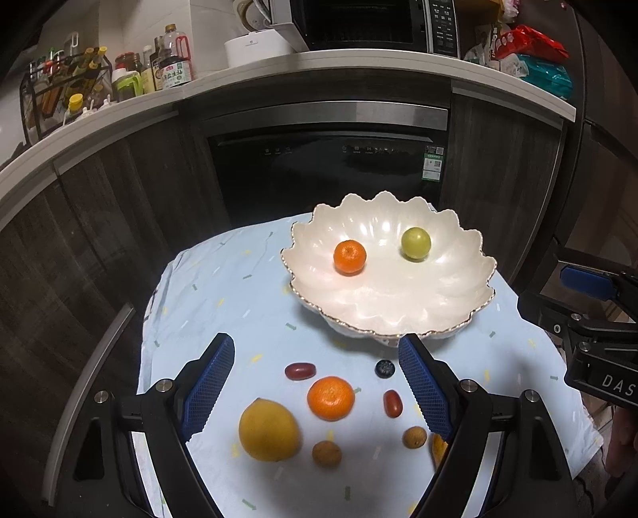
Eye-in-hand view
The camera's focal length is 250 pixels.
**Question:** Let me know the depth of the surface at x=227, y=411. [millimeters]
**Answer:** Around 221 mm.

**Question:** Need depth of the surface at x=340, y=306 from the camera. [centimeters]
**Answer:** Around 30.8 cm.

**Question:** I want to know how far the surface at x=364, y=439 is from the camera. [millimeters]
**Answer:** Around 193 mm.

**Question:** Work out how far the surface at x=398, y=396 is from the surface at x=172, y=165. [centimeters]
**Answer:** Around 65.3 cm.

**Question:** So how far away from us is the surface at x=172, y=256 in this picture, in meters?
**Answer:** Around 0.551 m.

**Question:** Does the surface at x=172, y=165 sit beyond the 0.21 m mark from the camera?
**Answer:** Yes.

